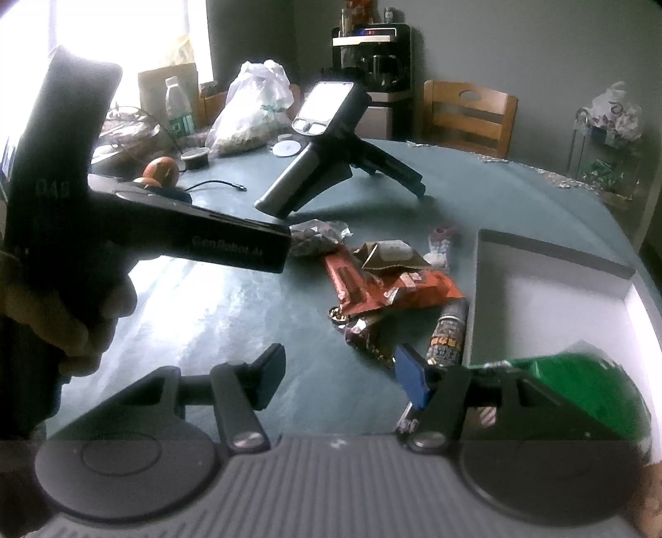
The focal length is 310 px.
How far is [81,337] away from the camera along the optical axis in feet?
0.349

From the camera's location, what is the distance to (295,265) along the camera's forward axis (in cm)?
29.7

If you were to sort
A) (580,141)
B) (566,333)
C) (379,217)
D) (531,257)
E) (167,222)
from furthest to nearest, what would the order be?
(580,141) > (379,217) > (531,257) > (566,333) > (167,222)

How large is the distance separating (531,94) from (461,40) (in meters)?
0.401

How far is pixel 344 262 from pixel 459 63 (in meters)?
1.381

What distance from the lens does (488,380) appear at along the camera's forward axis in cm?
8.4

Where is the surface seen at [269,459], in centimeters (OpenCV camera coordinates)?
(-1.3, 3.4, 4.9)

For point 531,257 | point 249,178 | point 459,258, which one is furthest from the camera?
point 249,178

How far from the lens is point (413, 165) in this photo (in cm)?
51.7

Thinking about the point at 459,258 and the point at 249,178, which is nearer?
the point at 459,258

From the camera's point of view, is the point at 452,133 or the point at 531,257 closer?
the point at 531,257

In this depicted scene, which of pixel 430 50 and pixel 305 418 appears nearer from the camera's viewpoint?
pixel 305 418

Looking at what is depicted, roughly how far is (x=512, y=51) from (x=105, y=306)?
5.158ft

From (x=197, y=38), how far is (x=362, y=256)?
125.3cm

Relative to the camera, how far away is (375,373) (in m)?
0.196

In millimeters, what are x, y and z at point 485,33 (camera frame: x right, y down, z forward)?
(655, -1094, 931)

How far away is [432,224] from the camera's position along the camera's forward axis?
35.0cm

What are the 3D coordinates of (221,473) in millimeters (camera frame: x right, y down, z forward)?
(-21, 35, 44)

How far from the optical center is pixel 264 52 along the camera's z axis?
1.167 meters

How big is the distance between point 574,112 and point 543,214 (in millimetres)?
1149

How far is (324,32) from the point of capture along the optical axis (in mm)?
1238

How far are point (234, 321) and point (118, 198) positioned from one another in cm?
15.9

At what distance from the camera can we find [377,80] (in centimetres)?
111.4
